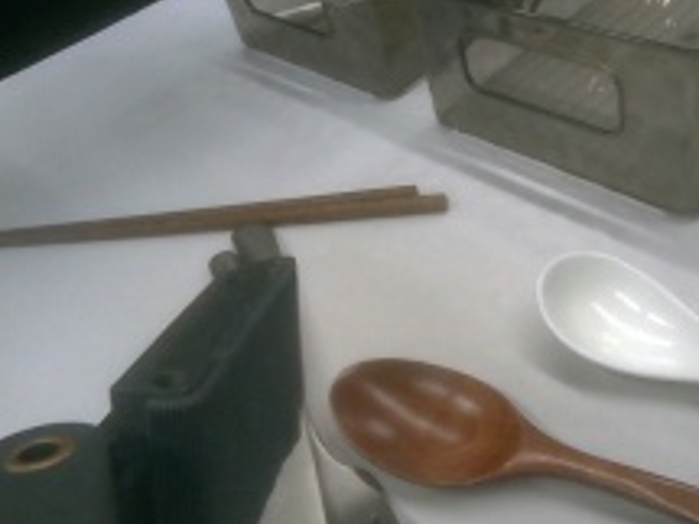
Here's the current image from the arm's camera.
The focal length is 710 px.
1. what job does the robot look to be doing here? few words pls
Probably picking up or sorting utensils
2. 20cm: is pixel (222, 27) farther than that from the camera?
yes
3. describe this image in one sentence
A dark gripper reaches over a white surface with a pair of brown chopsticks, a wooden spoon and a white spoon, with two grey metal containers with handle cutouts behind them.
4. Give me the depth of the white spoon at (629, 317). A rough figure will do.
23cm
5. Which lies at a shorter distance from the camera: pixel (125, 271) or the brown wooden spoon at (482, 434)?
the brown wooden spoon at (482, 434)
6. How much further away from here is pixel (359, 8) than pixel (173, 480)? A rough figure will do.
29cm
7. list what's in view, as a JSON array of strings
["pair of brown chopsticks", "brown wooden spoon", "white spoon", "grey metal container", "grey metal container", "dark gripper", "white surface"]
